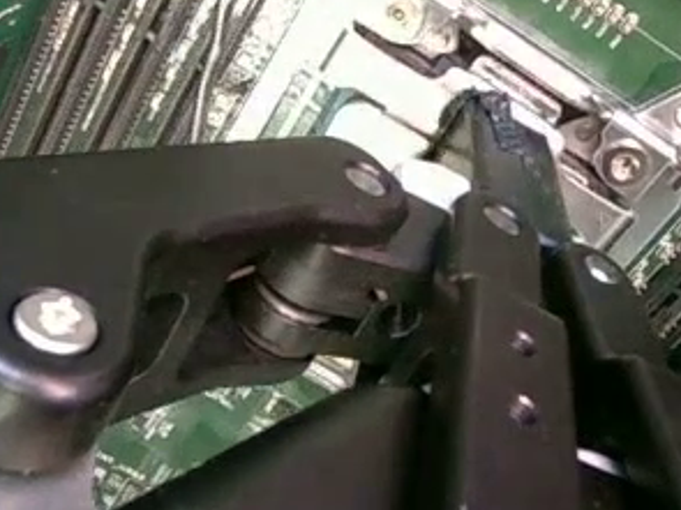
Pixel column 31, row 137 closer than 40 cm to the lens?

yep

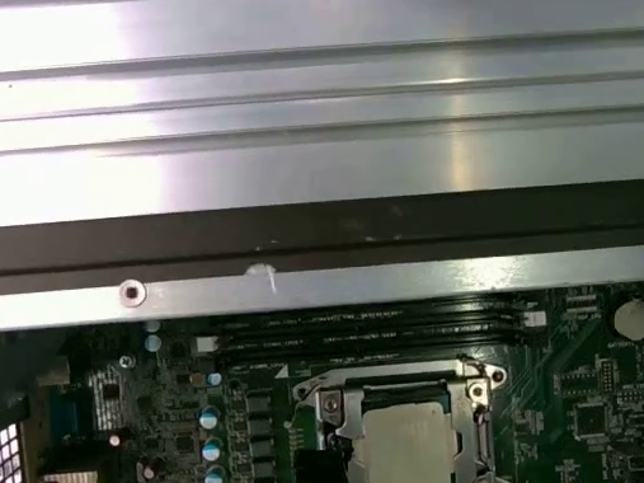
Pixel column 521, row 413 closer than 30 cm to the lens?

yep

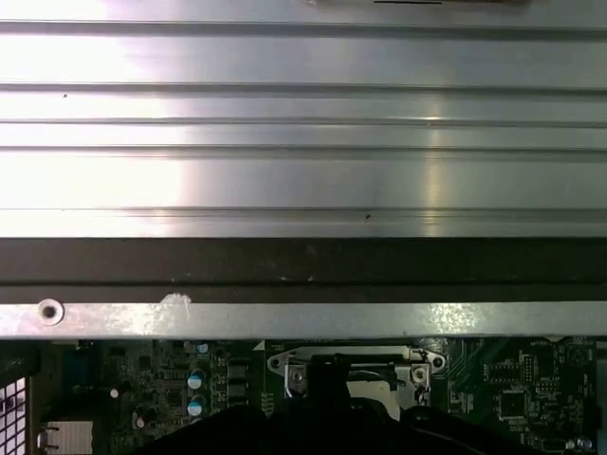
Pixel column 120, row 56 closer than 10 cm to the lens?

nope

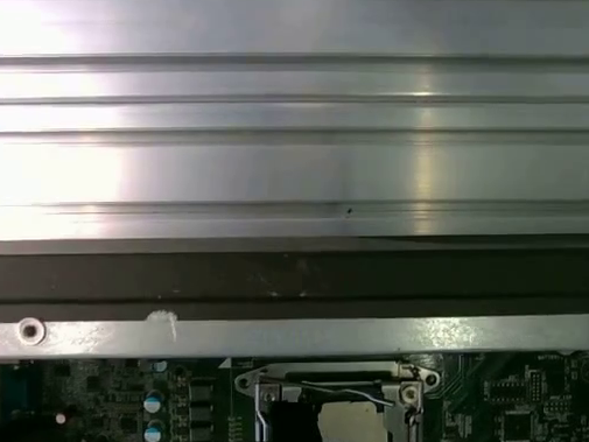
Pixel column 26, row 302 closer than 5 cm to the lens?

nope

